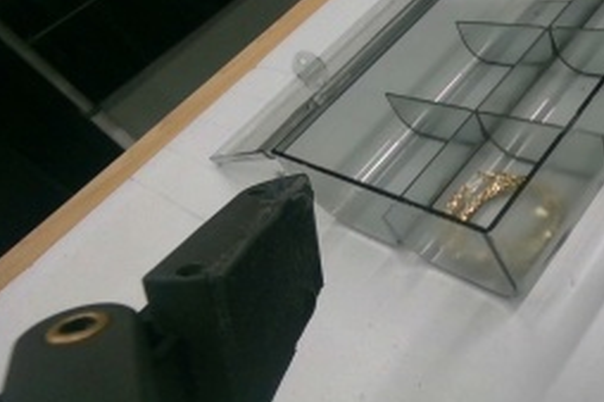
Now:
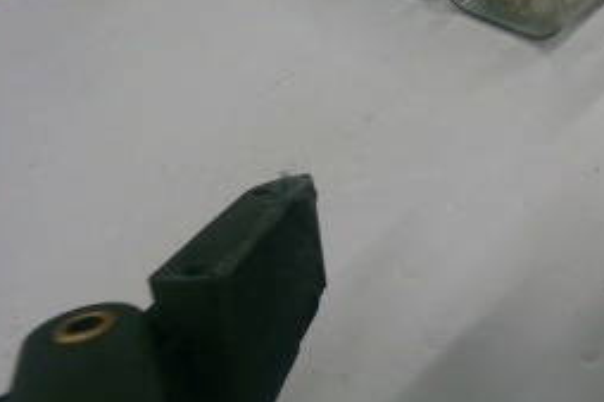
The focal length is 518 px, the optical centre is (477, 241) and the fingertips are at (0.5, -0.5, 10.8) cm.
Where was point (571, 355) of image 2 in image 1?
out of view
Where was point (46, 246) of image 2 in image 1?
out of view
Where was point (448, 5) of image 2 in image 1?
[420, 259]
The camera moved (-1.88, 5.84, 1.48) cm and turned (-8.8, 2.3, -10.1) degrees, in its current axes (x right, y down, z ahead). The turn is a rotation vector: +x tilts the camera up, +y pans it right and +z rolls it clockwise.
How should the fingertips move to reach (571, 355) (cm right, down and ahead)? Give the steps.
In image 1: out of view, so can't triangulate
Depth ≈ 11.4 cm
Right of the camera = (x - centre x) × depth / focal length = (571 - 477) × 11.4 / 518 = 2.1 cm
Down from the camera = (y - centre y) × depth / focal length = (355 - 241) × 11.4 / 518 = 2.5 cm
Offset = (right, down, depth) - fingertips = (2.1, 2.5, 11.4) - (0.5, -0.5, 10.8) = (1.6, 3.0, 0.6) cm
Would the fingertips close on that exact spot? no
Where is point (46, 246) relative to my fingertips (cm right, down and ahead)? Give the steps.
In image 1: out of view, so can't triangulate
Depth ≈ 17.0 cm
Right of the camera ≈ -14.3 cm
Down from the camera ≈ 0.2 cm
Offset = (right, down, depth) - fingertips = (-14.3, 0.2, 17.0) - (0.5, -0.5, 10.8) = (-14.8, 0.7, 6.2) cm
Would the fingertips close on that exact spot? no
